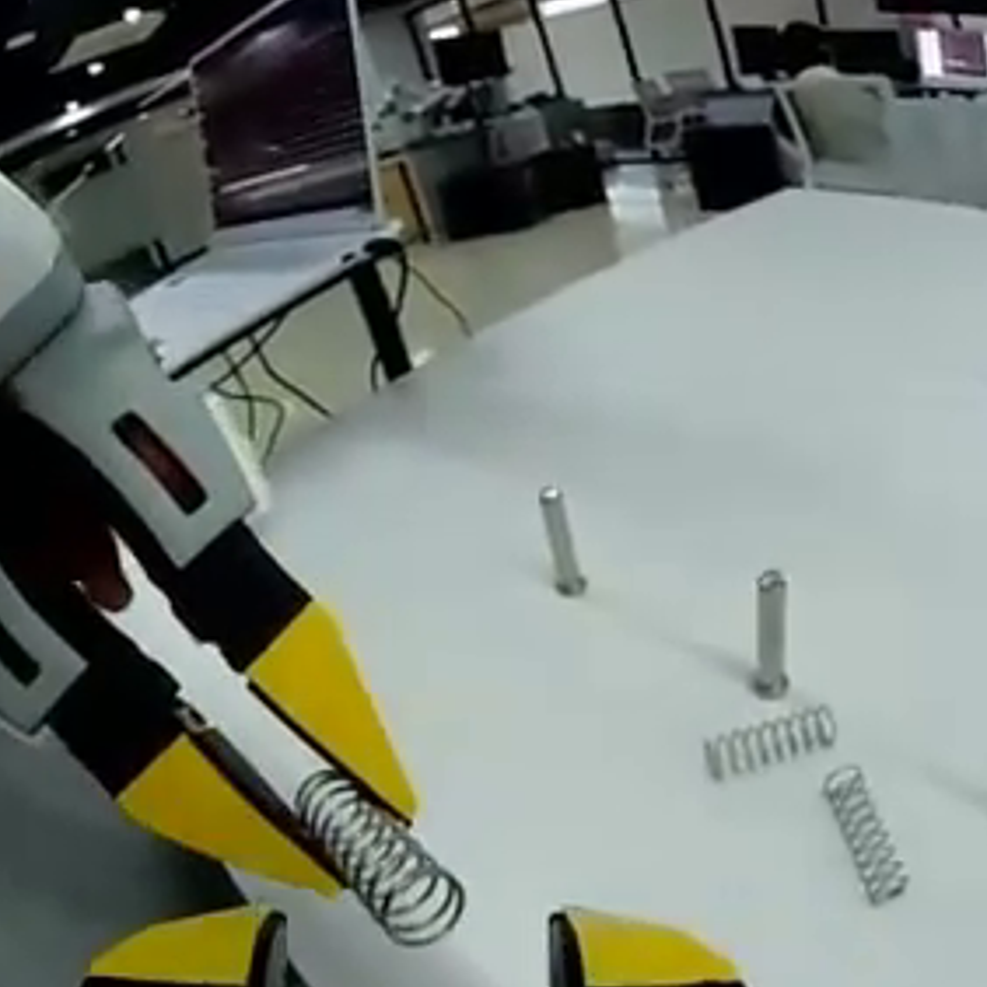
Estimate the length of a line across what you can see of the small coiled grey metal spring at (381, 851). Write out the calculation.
Physical size ≈ 1.7 cm
Edges: (346, 884), (408, 827)
Apparent size = √((408 - 346)² + (884 - 827)²) = 84 px
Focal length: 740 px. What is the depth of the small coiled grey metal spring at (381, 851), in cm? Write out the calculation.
Distance from the camera = focal length × physical size / apparent size = 740 × 1.7 / 84 = 15.0 cm
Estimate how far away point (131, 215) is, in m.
5.190
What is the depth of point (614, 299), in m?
0.710
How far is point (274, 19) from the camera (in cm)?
52.8
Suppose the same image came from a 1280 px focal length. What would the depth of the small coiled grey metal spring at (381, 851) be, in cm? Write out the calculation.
Distance from the camera = focal length × physical size / apparent size = 1280 × 1.7 / 84 = 25.9 cm
